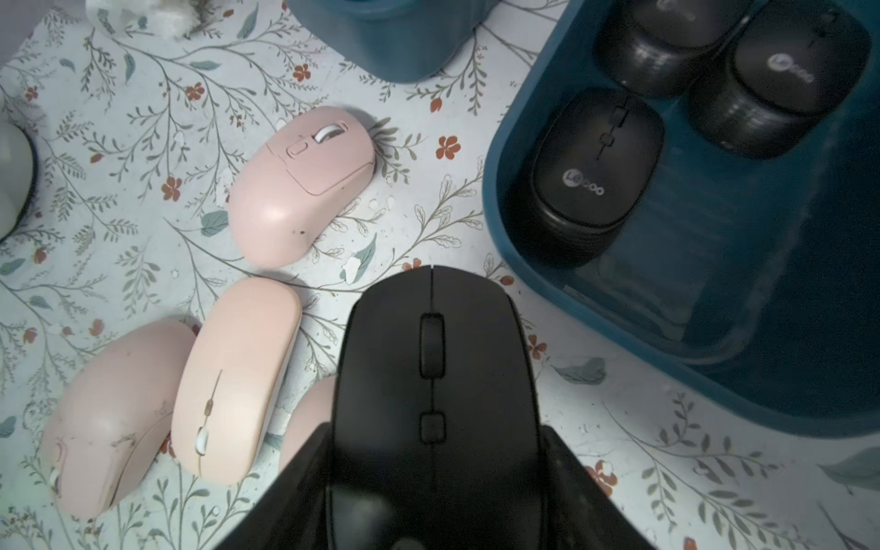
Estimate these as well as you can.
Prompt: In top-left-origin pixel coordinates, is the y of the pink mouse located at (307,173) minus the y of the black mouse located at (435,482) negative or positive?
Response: Negative.

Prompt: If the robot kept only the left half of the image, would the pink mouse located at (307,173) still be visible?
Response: Yes.

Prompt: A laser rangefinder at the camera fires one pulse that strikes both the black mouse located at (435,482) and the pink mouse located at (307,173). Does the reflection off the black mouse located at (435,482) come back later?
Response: No.

